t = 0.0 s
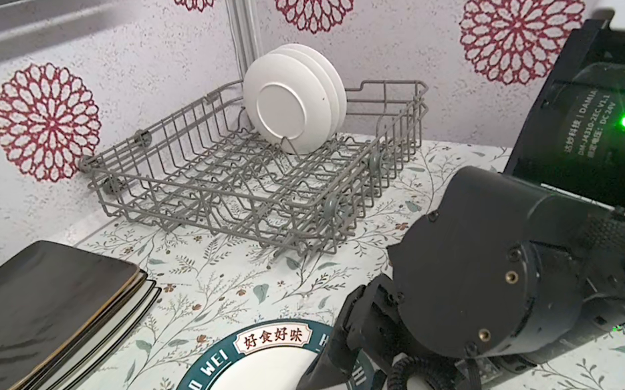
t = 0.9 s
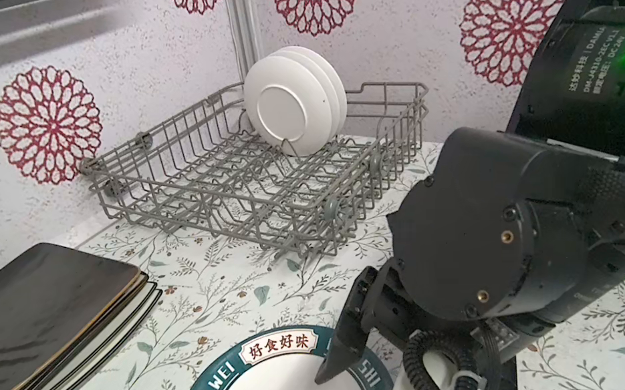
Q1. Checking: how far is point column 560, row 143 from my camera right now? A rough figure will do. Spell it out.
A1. Nine inches

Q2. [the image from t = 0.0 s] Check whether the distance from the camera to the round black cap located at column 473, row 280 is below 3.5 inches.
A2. No

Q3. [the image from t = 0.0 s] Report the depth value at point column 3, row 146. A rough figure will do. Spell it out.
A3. Twenty-five inches

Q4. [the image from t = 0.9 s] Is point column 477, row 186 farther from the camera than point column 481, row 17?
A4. No

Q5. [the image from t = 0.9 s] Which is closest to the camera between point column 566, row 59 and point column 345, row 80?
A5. Point column 566, row 59

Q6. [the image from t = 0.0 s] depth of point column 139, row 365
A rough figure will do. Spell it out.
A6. Eighteen inches

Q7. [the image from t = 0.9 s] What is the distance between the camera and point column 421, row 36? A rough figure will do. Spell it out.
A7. Thirty-three inches

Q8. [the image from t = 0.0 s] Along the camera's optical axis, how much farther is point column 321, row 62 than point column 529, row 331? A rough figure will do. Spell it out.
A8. Twenty-four inches

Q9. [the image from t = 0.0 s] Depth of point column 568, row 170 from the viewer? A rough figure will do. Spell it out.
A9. Nine inches

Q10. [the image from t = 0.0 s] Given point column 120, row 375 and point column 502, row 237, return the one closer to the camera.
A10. Point column 502, row 237

